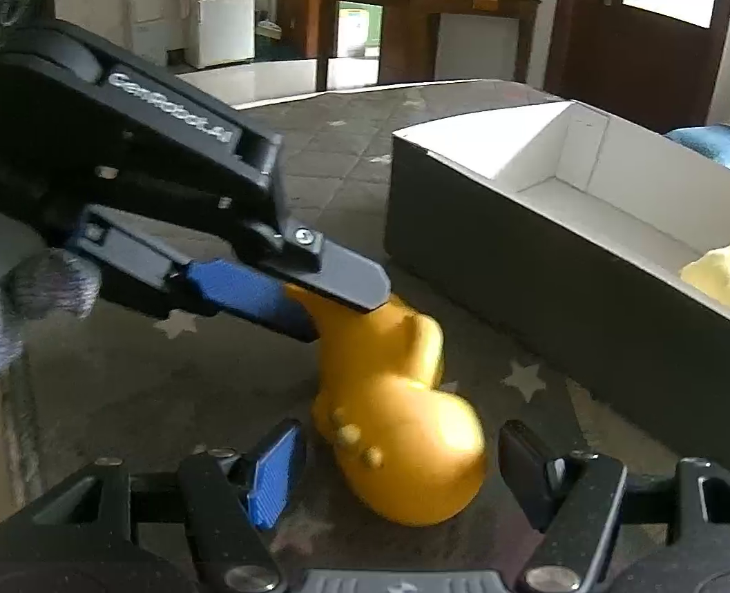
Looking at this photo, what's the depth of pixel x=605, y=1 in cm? 202.7 cm
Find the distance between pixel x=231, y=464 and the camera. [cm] 9.4 cm
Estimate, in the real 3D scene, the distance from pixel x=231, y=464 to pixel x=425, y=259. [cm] 18.4 cm
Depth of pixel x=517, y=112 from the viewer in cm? 30.4 cm
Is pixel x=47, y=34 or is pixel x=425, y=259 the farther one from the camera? pixel x=425, y=259
